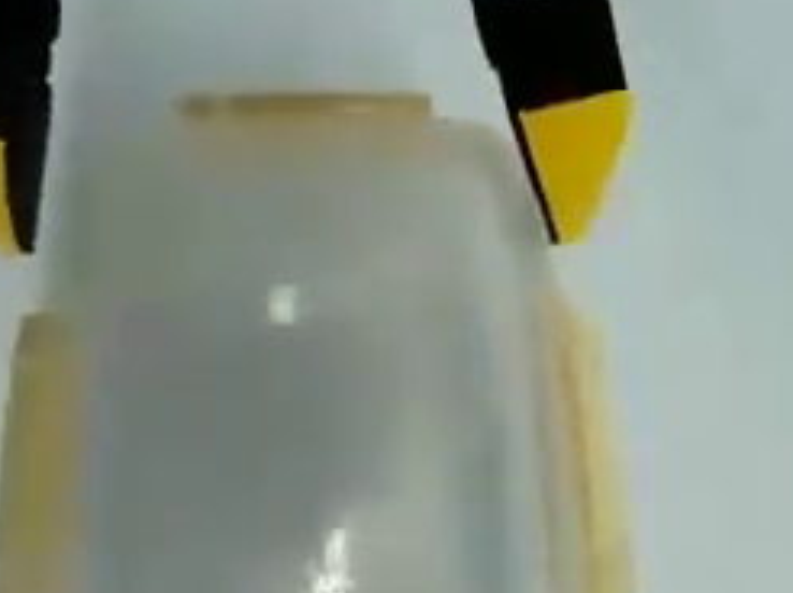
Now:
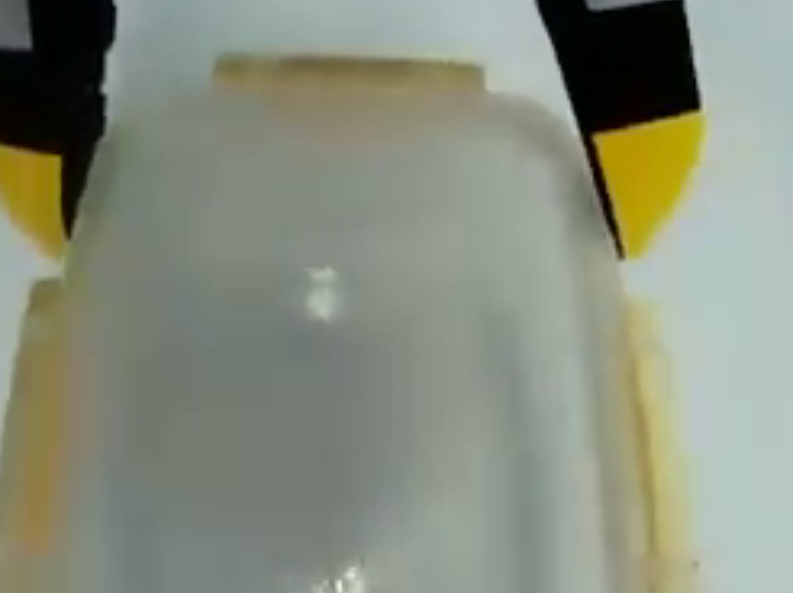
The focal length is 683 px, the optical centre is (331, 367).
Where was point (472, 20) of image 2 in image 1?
[404, 21]
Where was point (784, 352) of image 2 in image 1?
[722, 320]
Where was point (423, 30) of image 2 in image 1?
[358, 34]
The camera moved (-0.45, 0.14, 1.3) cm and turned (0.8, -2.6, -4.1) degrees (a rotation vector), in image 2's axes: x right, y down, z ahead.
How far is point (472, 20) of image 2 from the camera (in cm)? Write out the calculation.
Same point in image 1: (404, 21)
Lens distortion: too large to triangulate
Depth ~ 26.0 cm
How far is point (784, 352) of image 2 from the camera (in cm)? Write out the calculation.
Same point in image 1: (722, 320)
Lens distortion: too large to triangulate
Depth ~ 20.1 cm
